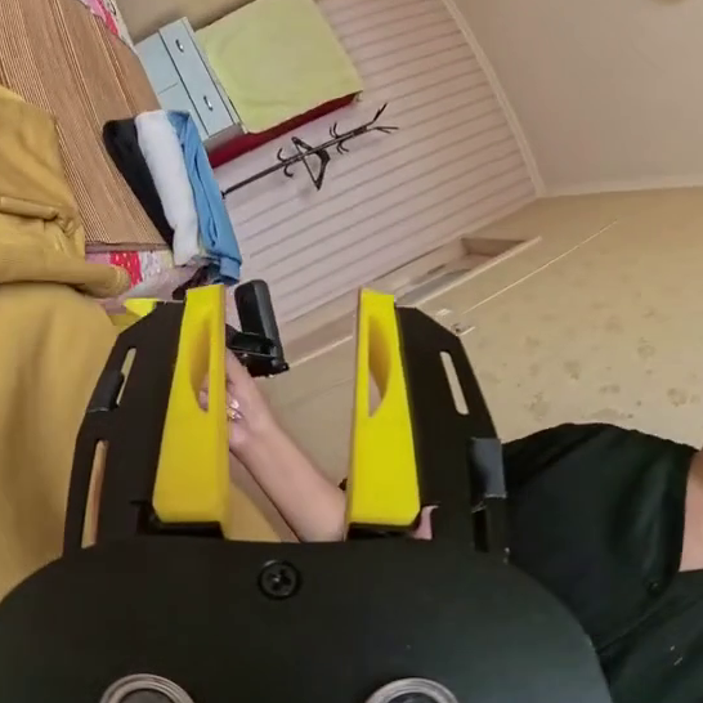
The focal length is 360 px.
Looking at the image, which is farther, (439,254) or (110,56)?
(439,254)

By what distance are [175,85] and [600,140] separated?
10.379ft

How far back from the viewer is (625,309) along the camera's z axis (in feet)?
3.664

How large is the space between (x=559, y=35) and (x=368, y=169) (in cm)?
190.0

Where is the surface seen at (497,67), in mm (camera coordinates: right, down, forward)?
(1454, -2494, 2549)

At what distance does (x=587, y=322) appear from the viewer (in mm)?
1175

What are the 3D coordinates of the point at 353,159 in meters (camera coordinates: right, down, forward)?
(0.050, -1.529, 2.651)

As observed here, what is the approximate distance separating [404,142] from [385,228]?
761 millimetres

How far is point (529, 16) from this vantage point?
1853 mm

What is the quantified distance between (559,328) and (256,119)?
2243 mm

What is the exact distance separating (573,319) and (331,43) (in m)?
2.435

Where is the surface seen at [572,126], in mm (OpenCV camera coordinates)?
(1889, -1721, 2327)

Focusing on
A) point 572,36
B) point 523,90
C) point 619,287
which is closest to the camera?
point 619,287

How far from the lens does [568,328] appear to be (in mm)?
1208

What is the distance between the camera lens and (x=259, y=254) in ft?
8.998

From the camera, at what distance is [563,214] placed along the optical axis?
238.9cm

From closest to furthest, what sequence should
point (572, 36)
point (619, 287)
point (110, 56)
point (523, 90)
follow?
point (110, 56), point (619, 287), point (572, 36), point (523, 90)

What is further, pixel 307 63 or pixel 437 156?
pixel 437 156

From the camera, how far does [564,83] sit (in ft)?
6.851

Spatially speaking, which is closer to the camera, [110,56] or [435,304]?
[110,56]

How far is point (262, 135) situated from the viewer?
228.0 centimetres

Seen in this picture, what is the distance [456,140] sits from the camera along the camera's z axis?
281.2 centimetres

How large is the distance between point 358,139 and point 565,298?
2076mm
